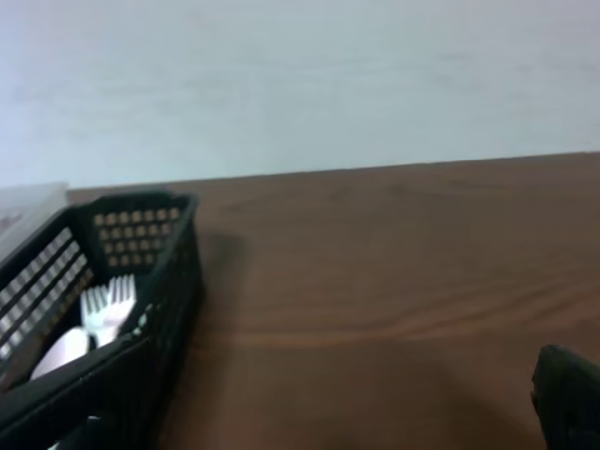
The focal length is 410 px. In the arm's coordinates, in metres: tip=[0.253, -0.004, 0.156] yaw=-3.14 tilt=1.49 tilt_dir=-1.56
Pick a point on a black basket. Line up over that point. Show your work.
Black basket: at (124, 235)
Where the gripper would land: below the image
Error right in the image ≈ -0.227 m
Error up in the image ≈ 0.269 m
Image right, in the arm's axes = (cos(yaw), sin(yaw)) = (cos(-3.14), sin(-3.14)) = (-1.000, -0.002)
Image up, in the arm's axes = (-sin(yaw), cos(yaw)) = (0.002, -1.000)
Move = error right · image right + error up · image up = -0.227 · (-1.000, -0.002) + 0.269 · (0.002, -1.000) = (0.228, -0.269) m
Target = tip + move = (0.253, -0.004) + (0.228, -0.269) = (0.481, -0.273) m
Length of the move = √(0.228² + (-0.269)²) = 0.353 m
Lined up already (within 0.02 m)? 0.353 ≥ 0.02, so no
